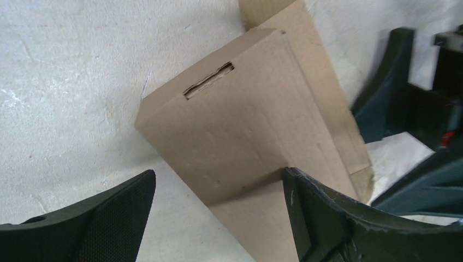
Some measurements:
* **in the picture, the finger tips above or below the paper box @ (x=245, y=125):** Below.
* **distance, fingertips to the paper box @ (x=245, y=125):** 4cm.
